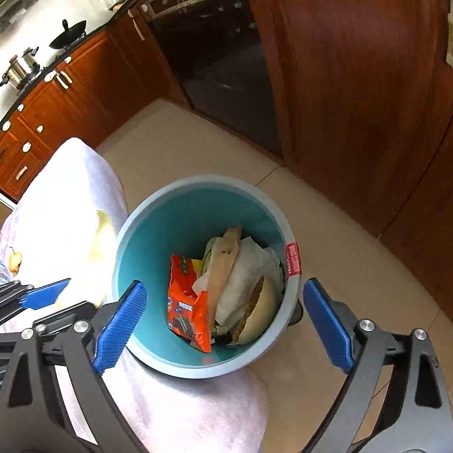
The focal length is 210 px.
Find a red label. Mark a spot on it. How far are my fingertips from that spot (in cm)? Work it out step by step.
Where the fingertips would meet: pixel (226, 284), depth ~ 12.9 cm
Red label: pixel (293, 259), depth ~ 18.8 cm
Forward = object depth - fingertip depth = 18.8 - 12.9 = 5.9 cm
Right of the fingertips ~ 6.1 cm
Down from the fingertips ~ -0.5 cm
Total distance = sqrt(forward**2 + right**2 + down**2) = sqrt(5.9**2 + 6.1**2 + (-0.5)**2) = 8.5 cm
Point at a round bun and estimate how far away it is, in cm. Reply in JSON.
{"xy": [260, 310], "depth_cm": 23.2}
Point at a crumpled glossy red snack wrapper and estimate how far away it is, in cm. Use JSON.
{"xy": [189, 306], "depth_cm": 26.4}
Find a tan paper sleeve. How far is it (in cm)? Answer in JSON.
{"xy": [224, 264], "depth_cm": 30.5}
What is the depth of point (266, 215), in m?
0.232
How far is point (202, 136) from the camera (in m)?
0.957
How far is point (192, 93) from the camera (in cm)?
82.0
